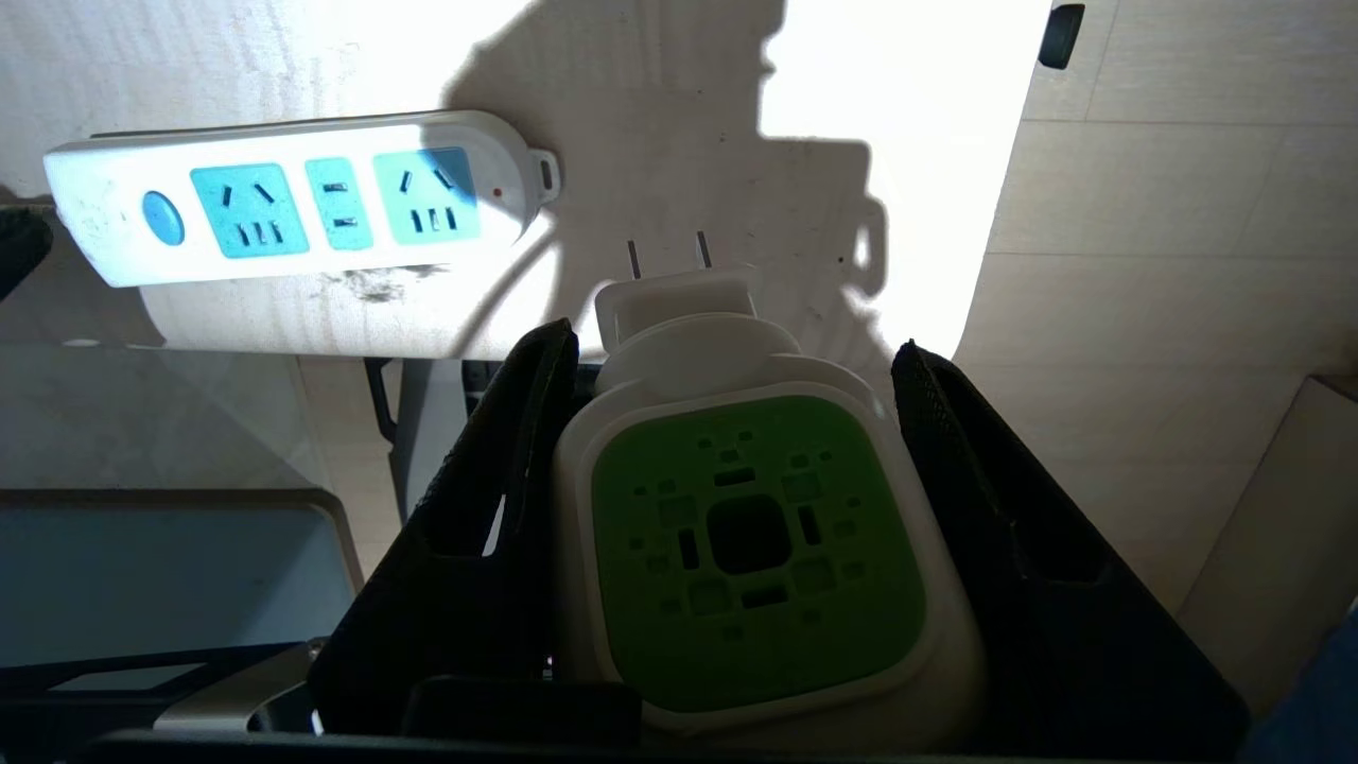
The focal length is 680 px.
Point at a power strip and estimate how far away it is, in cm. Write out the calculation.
Location: (412, 189)
Edges: (60, 214), (559, 180)
Size in the image = sqrt((559 - 60)^2 + (214 - 180)^2) = 500 px
Actual size: about 18.9 cm
Depth = focal length * actual size / size in the image = 680 * 18.9 / 500 = 25.7 cm
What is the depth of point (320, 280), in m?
0.294
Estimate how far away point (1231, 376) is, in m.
1.168
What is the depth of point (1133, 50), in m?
0.926
